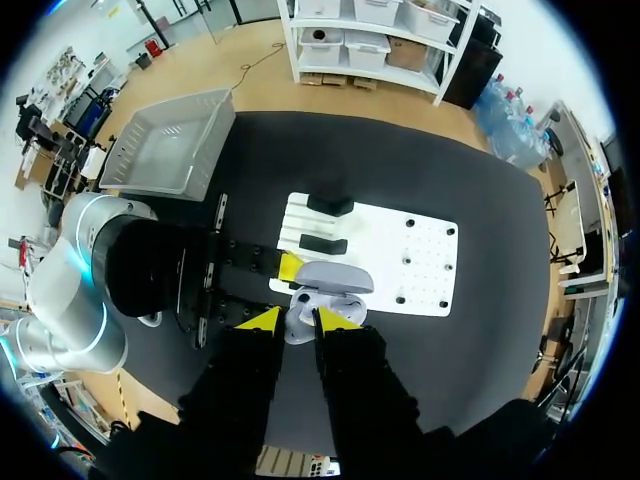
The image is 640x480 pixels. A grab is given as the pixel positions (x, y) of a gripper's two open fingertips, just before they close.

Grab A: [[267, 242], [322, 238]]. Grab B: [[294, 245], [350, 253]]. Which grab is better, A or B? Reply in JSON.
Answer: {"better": "B", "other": "finger_hits_object"}

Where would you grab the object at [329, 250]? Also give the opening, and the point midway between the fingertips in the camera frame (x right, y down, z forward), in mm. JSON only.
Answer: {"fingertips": [[320, 261], [325, 233]], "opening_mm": 42, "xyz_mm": [24, 20, 306]}

